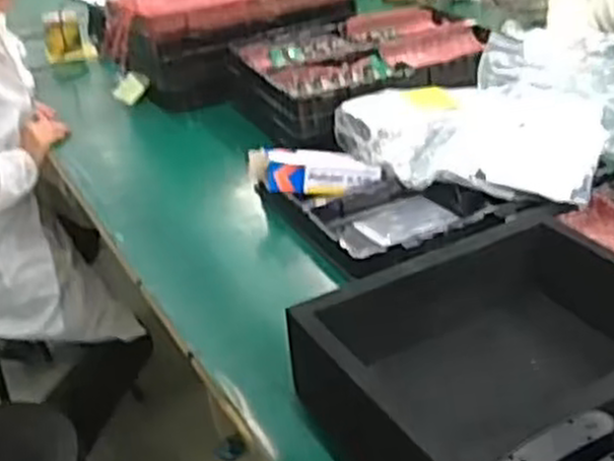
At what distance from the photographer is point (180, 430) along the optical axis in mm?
2055

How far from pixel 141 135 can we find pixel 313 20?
1.591 feet

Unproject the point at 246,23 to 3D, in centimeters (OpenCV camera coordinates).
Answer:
(-13.1, -44.6, 177.3)

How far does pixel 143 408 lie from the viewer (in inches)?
83.85

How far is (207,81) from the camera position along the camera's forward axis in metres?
1.764

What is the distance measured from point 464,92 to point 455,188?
187 mm

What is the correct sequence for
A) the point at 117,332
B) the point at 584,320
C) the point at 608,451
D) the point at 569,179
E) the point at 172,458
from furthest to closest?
the point at 172,458
the point at 117,332
the point at 569,179
the point at 584,320
the point at 608,451

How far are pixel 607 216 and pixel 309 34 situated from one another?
884mm

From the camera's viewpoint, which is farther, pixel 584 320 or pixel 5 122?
pixel 5 122

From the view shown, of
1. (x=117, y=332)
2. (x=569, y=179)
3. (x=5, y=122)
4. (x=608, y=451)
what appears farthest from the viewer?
(x=117, y=332)

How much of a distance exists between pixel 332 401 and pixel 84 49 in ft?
5.982

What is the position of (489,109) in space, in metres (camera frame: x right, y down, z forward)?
(0.307, -0.204, 1.362)

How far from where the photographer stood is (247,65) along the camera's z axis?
5.445 ft

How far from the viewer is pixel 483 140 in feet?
4.322

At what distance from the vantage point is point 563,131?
4.281 feet

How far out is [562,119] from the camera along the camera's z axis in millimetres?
1321

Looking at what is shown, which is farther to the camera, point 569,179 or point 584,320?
point 569,179

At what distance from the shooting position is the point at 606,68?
4.889 feet

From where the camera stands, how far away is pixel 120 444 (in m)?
2.118

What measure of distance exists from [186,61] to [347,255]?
0.796m

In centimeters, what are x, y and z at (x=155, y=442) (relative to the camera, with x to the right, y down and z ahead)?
(-38.7, 54.3, 208.5)

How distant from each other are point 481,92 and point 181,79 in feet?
2.302
